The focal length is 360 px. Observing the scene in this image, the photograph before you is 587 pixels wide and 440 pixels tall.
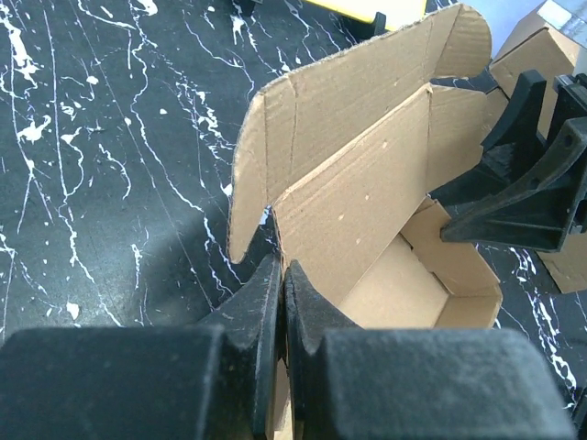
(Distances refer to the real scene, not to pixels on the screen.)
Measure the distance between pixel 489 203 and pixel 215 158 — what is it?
0.203 meters

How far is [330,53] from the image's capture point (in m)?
0.378

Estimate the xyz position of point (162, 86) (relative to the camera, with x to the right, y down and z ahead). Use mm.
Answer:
(-93, -102, 267)

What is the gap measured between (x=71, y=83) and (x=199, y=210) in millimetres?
118

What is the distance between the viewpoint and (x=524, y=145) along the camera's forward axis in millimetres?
274

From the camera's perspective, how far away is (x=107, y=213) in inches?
8.62

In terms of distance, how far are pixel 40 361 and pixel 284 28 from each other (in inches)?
15.17

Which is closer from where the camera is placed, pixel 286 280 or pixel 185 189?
pixel 286 280

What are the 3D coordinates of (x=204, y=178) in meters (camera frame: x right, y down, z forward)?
(-0.059, -0.032, 0.258)

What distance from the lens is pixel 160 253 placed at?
0.226 metres

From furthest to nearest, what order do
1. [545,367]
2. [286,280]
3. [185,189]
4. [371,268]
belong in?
[371,268], [185,189], [286,280], [545,367]

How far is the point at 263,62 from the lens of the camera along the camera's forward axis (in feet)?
1.070

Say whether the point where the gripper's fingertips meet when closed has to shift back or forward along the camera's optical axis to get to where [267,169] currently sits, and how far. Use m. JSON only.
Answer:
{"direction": "back", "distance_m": 0.026}

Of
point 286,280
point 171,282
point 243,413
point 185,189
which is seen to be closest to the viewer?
point 243,413

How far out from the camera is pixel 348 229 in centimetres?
19.7

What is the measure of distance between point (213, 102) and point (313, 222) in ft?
0.550

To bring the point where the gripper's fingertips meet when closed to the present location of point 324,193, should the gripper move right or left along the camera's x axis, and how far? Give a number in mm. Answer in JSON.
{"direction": "right", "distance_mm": 19}

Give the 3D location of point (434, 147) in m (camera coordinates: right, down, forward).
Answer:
(0.108, -0.055, 0.263)

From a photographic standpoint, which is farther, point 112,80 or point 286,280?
point 112,80

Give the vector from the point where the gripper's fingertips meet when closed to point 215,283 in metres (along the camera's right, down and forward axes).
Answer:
(-0.045, 0.021, 0.087)

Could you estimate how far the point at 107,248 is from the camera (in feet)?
0.696

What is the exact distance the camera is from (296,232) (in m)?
0.157

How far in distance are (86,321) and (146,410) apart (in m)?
0.196

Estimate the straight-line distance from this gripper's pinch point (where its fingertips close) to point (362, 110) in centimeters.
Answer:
8.4

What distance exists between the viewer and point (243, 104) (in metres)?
0.299

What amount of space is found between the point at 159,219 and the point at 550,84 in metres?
0.405
